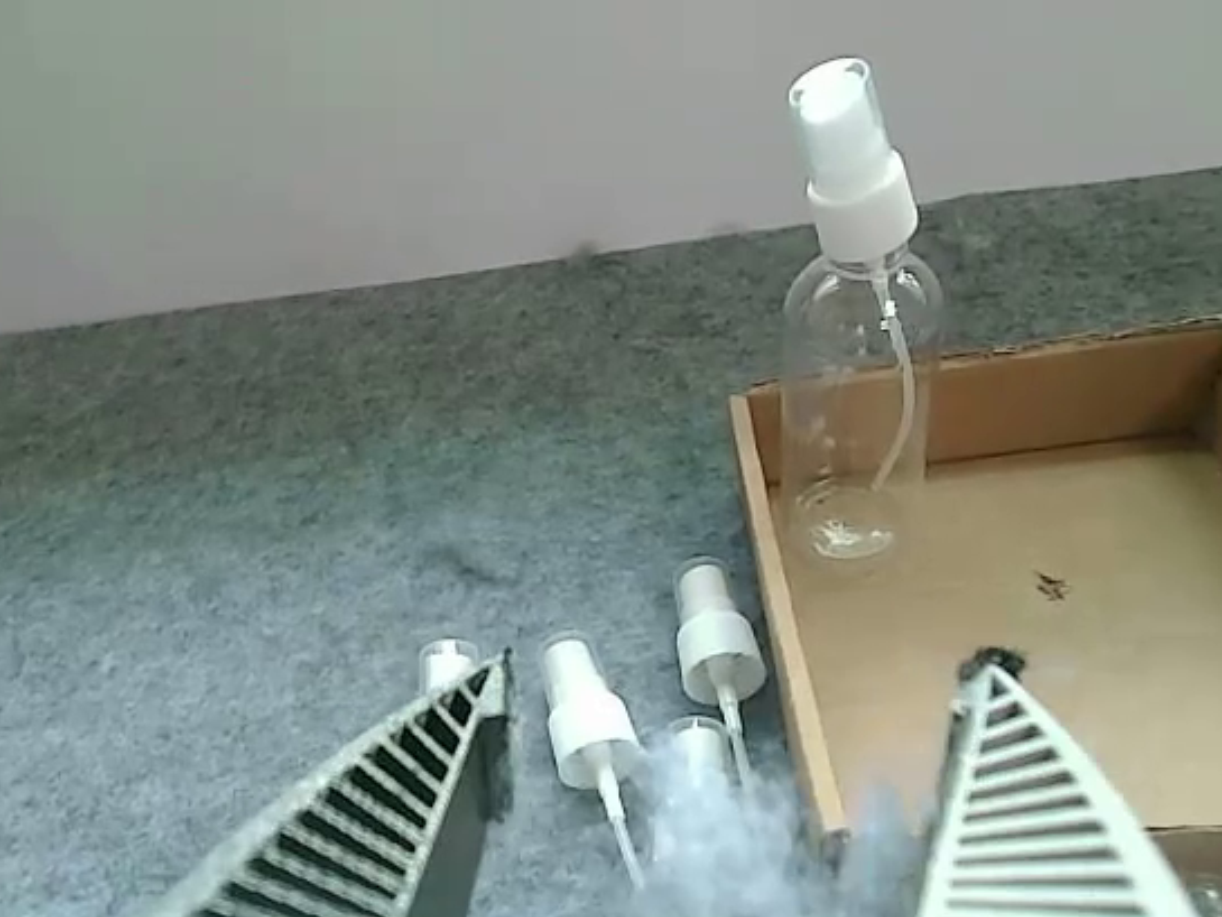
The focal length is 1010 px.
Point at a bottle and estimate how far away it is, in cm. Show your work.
Position in the image: (866, 303)
Endpoints: (784, 311), (941, 315)
Apparent span = √((941 − 784)² + (315 − 311)²) = 157 px
Real span ≈ 3.9 cm
Depth = focal length × real span ÷ apparent span = 1010 × 3.9 ÷ 157 = 25.1 cm
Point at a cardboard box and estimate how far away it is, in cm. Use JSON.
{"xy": [1081, 539], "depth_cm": 30.3}
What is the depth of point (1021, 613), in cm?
29.0
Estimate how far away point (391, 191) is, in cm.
44.5
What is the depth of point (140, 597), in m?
0.360
